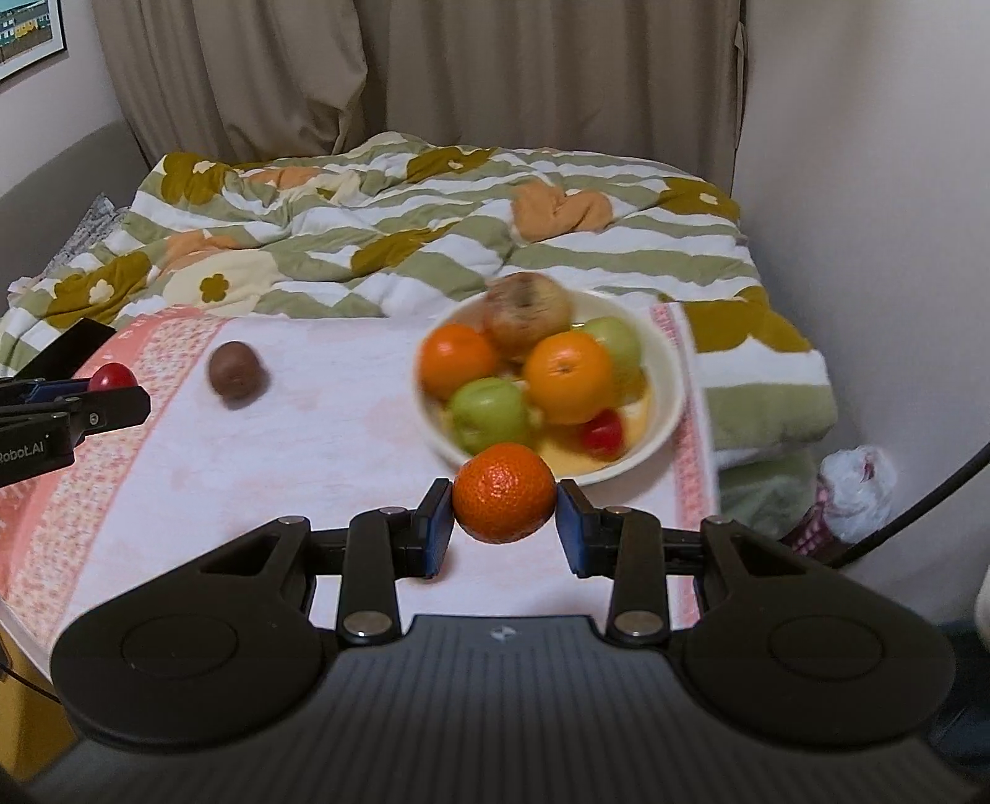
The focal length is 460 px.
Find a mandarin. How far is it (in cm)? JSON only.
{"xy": [503, 490], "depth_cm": 12.6}
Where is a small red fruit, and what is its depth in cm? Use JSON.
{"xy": [603, 433], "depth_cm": 29.4}
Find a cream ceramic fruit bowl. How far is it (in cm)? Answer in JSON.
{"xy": [661, 364], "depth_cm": 33.8}
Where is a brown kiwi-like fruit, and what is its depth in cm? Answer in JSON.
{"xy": [235, 372], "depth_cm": 34.3}
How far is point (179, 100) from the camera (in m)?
1.113
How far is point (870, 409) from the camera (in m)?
0.587
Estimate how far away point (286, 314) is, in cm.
73.5
